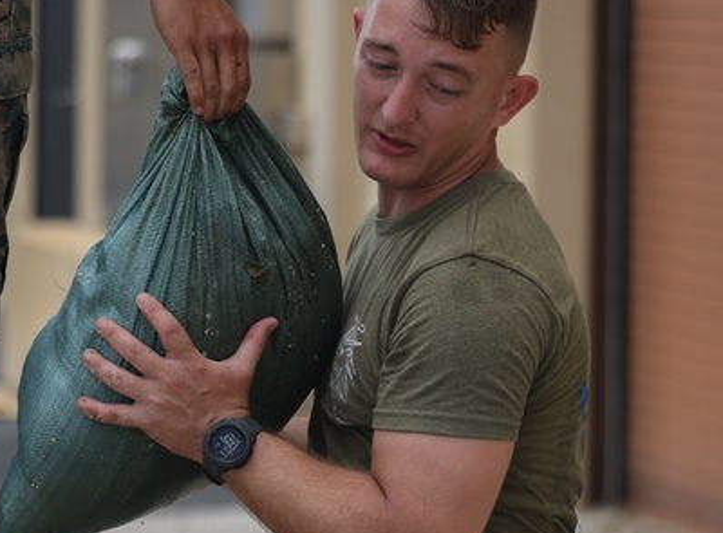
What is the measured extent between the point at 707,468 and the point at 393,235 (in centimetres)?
1217

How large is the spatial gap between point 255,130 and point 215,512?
13.5 metres

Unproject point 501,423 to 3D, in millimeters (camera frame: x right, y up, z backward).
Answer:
(147, -165, -5685)

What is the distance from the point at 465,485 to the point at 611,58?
1346 centimetres

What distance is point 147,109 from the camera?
2288cm

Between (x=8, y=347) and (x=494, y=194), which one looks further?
(x=8, y=347)

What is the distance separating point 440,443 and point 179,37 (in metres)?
0.55

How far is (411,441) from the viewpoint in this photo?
5.65 metres

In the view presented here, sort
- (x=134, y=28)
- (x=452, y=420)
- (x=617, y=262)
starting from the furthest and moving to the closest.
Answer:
(x=134, y=28) → (x=617, y=262) → (x=452, y=420)

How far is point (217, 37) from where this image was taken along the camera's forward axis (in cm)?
588

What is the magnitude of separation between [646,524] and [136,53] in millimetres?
5095

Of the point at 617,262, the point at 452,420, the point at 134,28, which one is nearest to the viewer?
the point at 452,420

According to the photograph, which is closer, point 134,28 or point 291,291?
point 291,291

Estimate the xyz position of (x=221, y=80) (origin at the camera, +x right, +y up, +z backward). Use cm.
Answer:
(-15, 20, -587)

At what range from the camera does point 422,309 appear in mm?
5774

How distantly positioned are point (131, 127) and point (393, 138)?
57.3 feet

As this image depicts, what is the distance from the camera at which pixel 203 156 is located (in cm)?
586

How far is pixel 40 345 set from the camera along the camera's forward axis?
6.03 m

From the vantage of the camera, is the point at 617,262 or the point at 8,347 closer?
the point at 617,262

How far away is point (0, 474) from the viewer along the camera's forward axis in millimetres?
7038

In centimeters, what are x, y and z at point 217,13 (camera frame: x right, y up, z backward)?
(-16, 27, -590)

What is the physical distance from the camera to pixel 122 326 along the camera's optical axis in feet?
18.8

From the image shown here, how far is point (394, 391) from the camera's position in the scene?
5.73 meters
